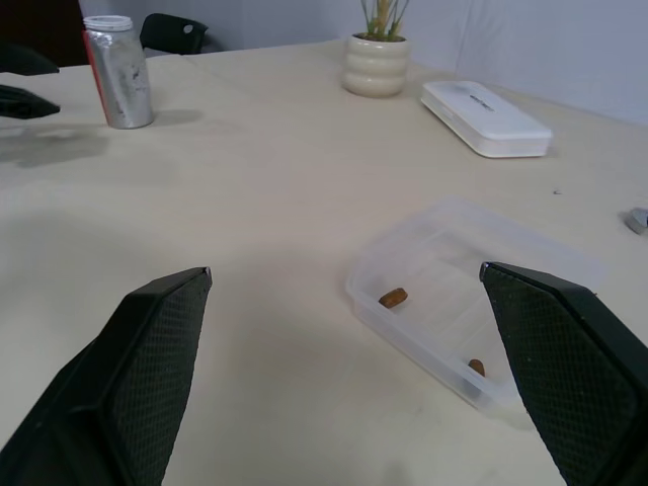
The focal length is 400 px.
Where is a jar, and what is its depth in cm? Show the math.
Pixel: (117, 73)
Edge pixels: (94, 77), (146, 63)
Apparent span = √((146 - 94)² + (77 - 63)²) = 54 px
True span ≈ 5.4 cm
Depth = focal length × true span / apparent span = 400 × 5.4 / 54 = 40.0 cm
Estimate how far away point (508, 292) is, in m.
0.09
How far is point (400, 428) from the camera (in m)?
0.18
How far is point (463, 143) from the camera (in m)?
0.47
